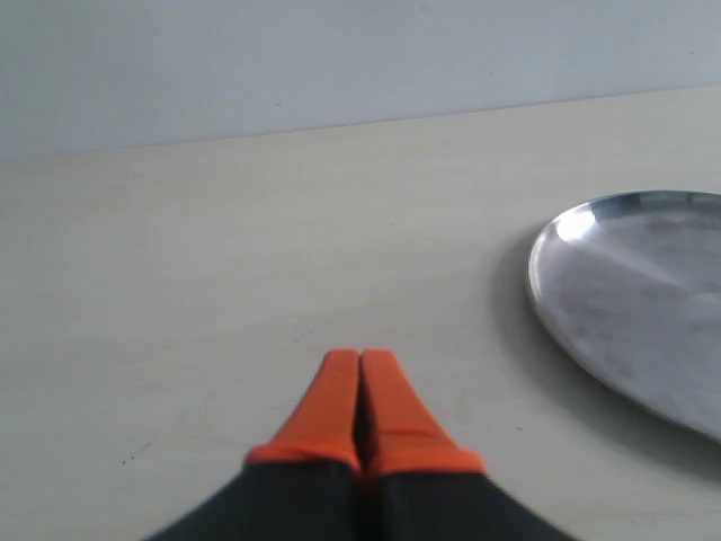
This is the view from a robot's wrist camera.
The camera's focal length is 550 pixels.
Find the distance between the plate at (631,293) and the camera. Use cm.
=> about 38.9 cm
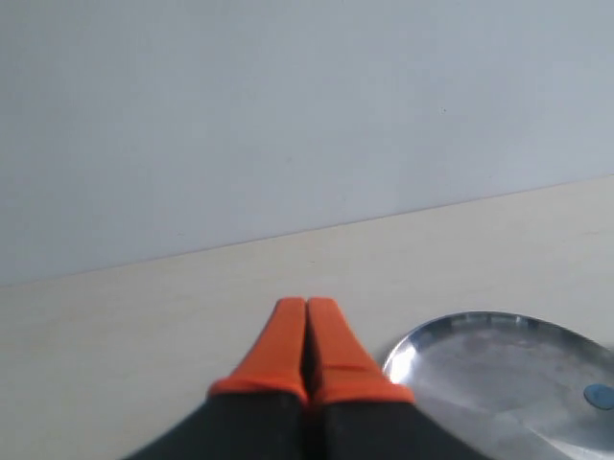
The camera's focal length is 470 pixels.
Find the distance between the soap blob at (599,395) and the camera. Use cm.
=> about 44.6 cm
